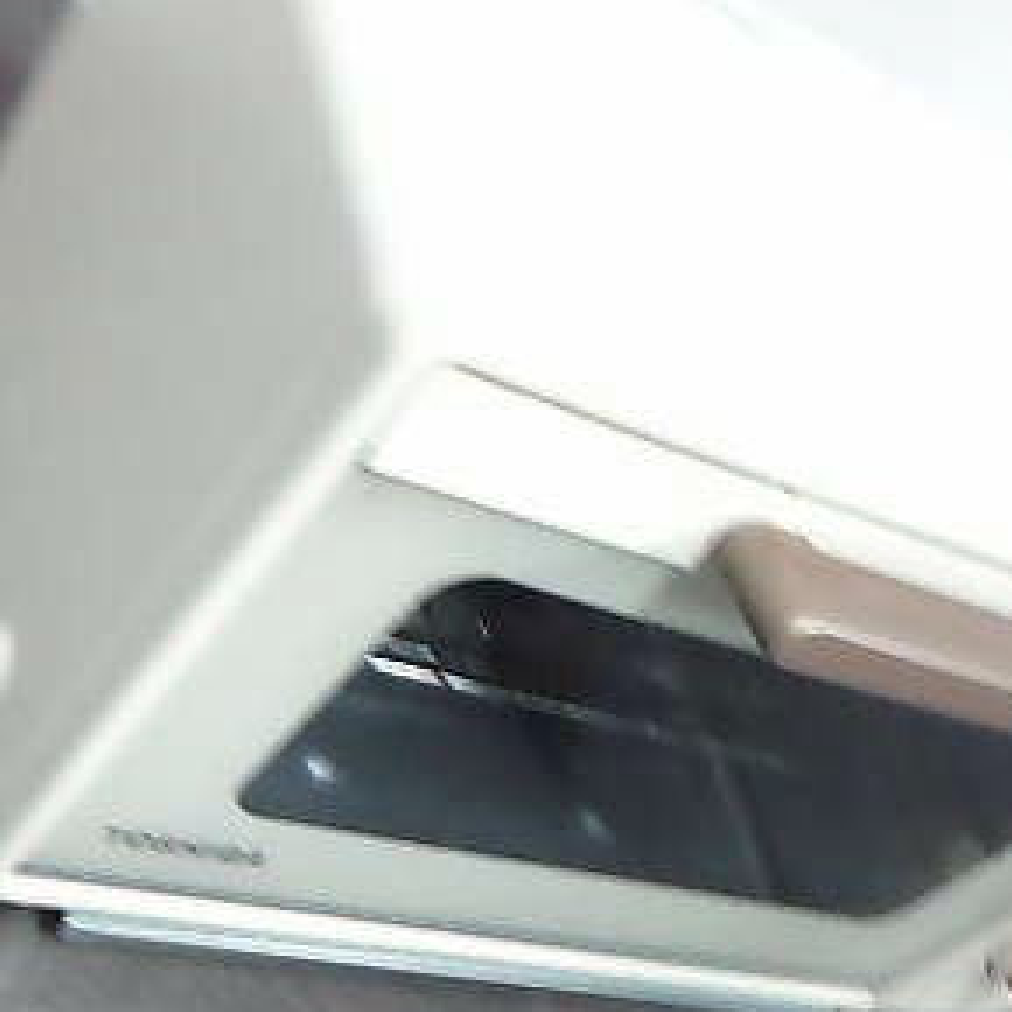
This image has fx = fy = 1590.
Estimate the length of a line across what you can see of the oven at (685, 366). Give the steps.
True size ≈ 26.4 cm
Endpoints: (611, 997), (728, 2)
Size in pixels = √((728 − 611)² + (997 − 2)²) = 1002 px
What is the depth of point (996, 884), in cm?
45.4
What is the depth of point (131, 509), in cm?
31.0
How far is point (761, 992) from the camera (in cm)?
48.5
